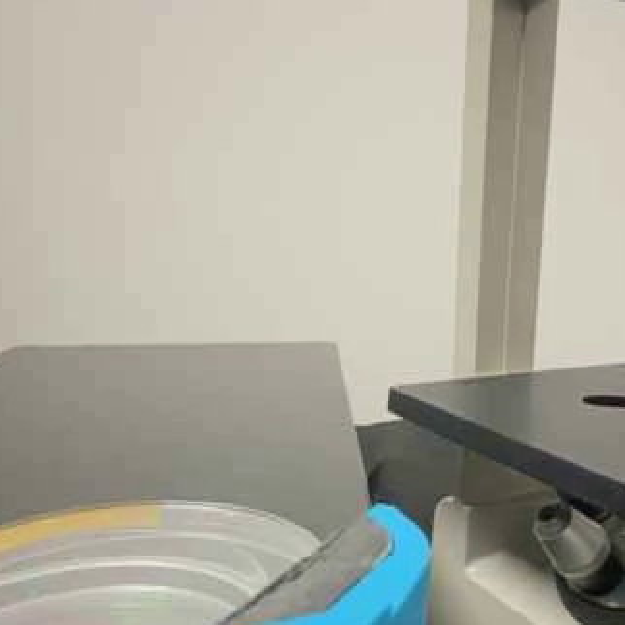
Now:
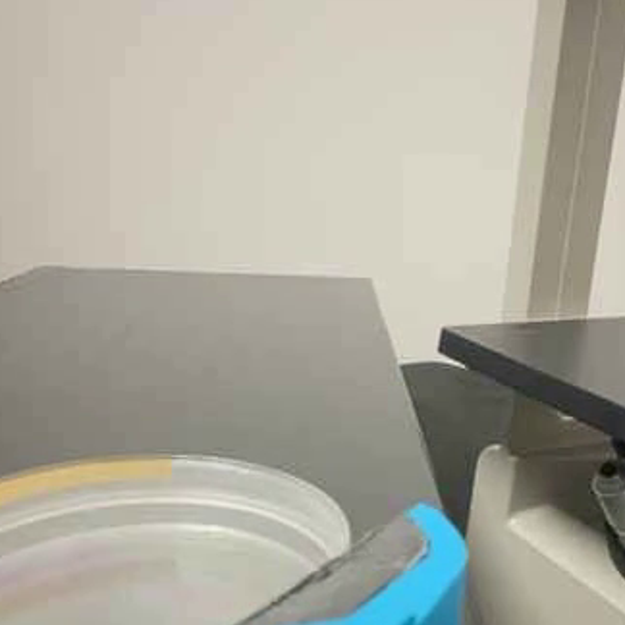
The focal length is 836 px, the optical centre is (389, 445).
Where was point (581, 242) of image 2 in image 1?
[521, 301]
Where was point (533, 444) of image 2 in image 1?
[483, 494]
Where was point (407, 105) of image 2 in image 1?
[368, 176]
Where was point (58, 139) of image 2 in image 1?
[32, 224]
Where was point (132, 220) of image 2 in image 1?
[106, 297]
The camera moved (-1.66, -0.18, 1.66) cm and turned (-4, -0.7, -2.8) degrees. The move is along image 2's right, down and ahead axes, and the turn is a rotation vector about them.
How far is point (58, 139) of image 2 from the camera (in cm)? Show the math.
Match in image 1: (32, 224)
Lens distortion: small
With the camera's turn undone = (32, 224) rotated by (4, 0.7, 2.8) degrees = (49, 144)
Parallax in x = 49 − 58 = -9 px, too small to triangulate
Depth ≈ 93.9 cm
